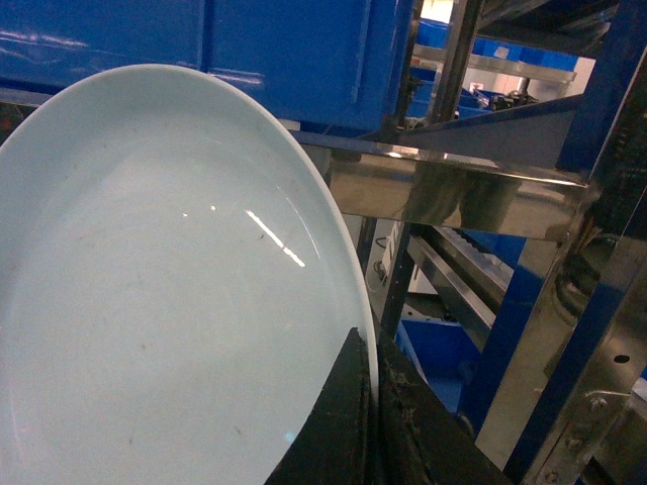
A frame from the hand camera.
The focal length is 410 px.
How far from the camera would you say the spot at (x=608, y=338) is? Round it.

0.33 m

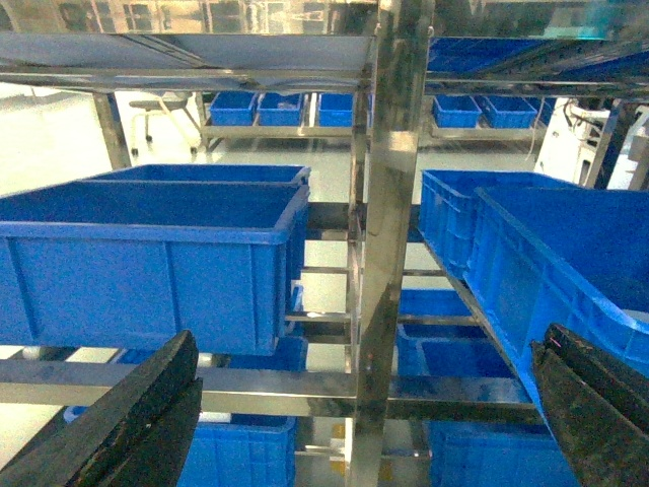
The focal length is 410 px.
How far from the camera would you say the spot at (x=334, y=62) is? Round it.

0.47 m

